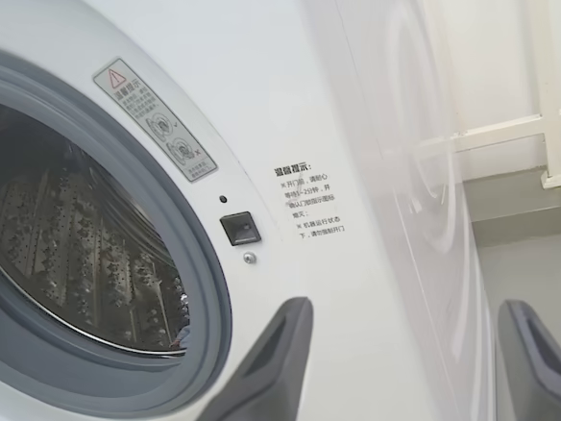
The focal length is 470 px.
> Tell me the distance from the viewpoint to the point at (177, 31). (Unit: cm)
It's about 26.9 centimeters away.
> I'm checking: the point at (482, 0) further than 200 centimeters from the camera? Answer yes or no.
no
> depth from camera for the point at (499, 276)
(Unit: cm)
94.9 centimeters or so.
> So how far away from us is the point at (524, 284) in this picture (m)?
I'd estimate 0.878 meters.
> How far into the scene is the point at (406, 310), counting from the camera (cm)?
The depth is 29.4 centimeters.
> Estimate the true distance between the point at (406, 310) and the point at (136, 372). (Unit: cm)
Somewhere around 33.5 centimeters.
